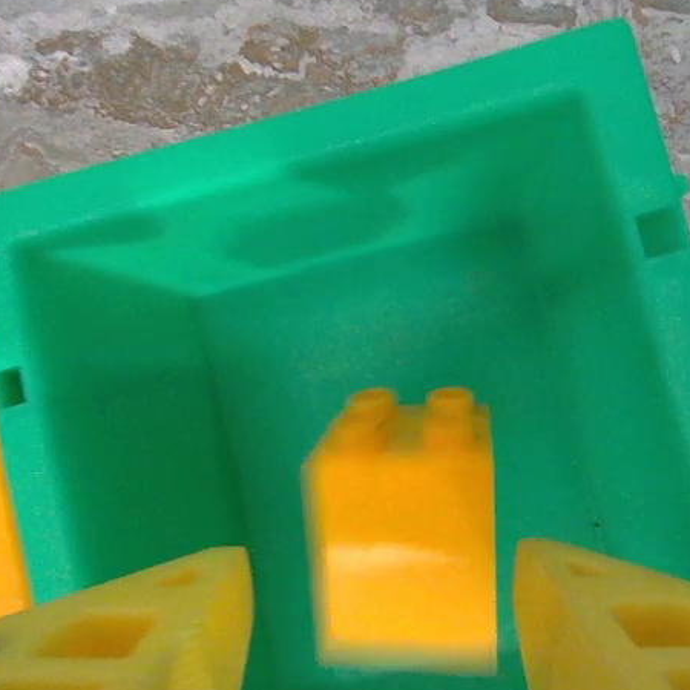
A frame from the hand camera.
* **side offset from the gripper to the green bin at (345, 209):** 7 mm to the left
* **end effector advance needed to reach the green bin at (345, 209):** 57 mm
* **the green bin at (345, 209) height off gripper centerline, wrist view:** 44 mm up
